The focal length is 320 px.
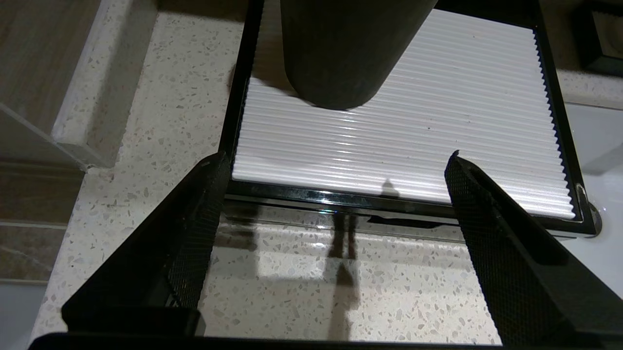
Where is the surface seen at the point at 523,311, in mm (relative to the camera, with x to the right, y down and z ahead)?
(53, 33, 78)

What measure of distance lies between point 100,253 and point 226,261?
0.079 meters

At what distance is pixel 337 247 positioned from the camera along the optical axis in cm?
22.6

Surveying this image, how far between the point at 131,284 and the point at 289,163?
108 mm

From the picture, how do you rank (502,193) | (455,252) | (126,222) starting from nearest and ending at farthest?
(502,193), (126,222), (455,252)

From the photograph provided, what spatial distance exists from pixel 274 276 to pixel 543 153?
0.623 feet

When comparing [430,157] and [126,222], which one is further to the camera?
[126,222]

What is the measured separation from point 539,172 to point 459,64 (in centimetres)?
8.5

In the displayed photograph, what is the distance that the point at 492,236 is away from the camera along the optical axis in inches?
3.66

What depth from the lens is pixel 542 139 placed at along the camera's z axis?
20.2 cm

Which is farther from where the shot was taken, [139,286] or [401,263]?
[401,263]

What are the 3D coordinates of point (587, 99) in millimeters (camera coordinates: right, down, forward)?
(280, -81, 314)

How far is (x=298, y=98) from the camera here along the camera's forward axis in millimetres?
181

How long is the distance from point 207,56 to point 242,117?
12.3 cm

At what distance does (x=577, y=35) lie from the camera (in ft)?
1.054

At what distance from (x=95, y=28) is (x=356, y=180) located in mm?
197

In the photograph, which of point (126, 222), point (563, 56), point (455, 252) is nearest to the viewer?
point (126, 222)

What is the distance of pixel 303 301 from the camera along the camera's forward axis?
0.210 meters

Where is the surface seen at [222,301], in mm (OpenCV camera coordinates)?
(-55, 77, 202)

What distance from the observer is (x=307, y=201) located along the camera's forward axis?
161mm

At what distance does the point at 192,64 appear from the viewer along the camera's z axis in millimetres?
258

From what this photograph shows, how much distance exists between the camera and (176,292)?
7.9 cm

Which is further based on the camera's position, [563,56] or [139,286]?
[563,56]
